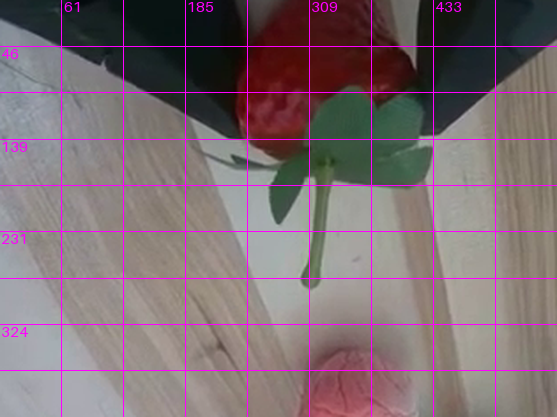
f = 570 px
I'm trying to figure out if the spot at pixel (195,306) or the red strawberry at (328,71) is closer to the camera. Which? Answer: red strawberry at (328,71)
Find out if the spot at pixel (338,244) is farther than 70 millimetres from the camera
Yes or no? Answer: yes
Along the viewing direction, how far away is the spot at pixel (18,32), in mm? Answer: 107
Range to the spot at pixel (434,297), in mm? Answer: 143
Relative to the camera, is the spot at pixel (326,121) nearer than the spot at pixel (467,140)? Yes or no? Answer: yes
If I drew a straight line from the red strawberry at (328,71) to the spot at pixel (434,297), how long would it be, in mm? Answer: 75
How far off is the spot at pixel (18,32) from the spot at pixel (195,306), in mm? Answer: 64
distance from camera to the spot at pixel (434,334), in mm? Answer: 148
